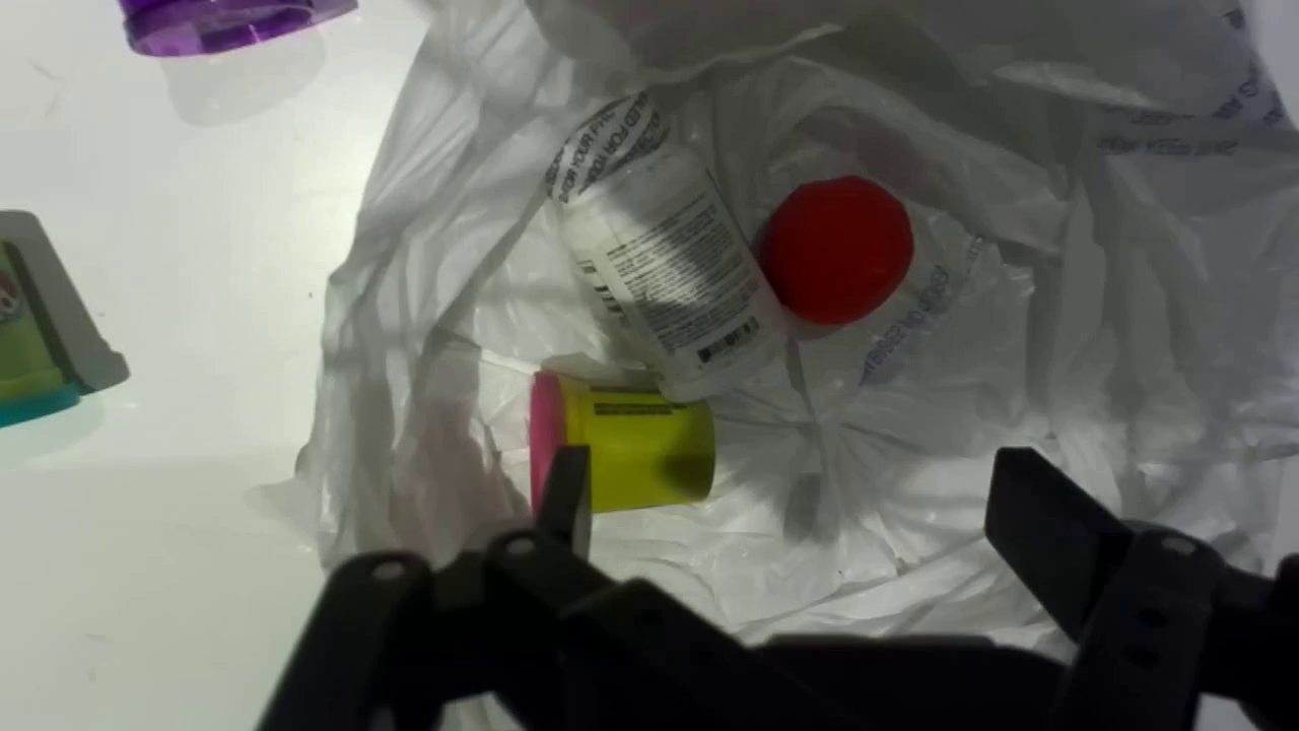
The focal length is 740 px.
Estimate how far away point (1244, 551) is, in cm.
26.2
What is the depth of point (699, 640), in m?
0.088
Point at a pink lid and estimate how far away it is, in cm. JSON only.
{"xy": [548, 424], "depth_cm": 21.8}
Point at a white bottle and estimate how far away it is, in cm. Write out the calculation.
Pixel: (652, 235)
Opposite edges: (587, 122), (736, 383)
Span in pixels = sqrt((736 - 587)^2 + (383 - 122)^2) = 301 px
Actual span: about 8.0 cm
Distance = focal length * actual span / span in pixels = 740 * 8.0 / 301 = 19.7 cm
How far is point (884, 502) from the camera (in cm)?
26.9
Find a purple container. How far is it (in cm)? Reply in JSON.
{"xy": [214, 34], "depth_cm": 20.8}
